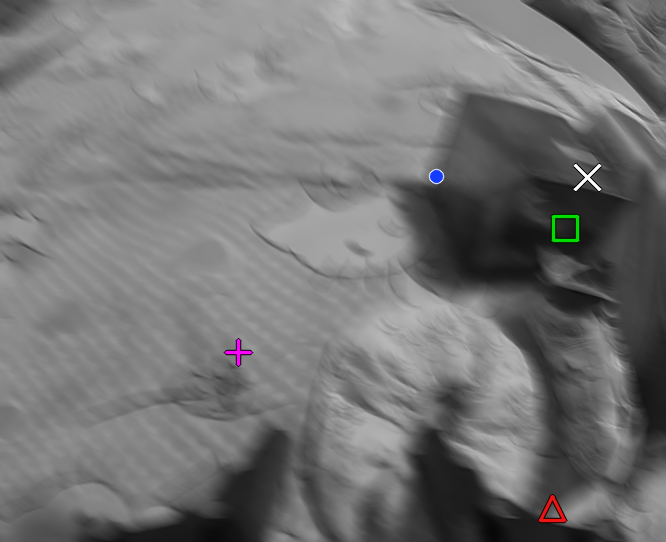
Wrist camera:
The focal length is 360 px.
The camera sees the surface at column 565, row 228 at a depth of 14.8cm.
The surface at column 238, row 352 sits 12.6cm from the camera.
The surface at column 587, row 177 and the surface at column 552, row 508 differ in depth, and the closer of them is the surface at column 552, row 508.
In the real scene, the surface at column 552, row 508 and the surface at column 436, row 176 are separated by 18.2cm, point to point.
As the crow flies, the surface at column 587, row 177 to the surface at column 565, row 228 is 2.8cm.
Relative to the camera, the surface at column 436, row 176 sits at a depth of 19.9cm.
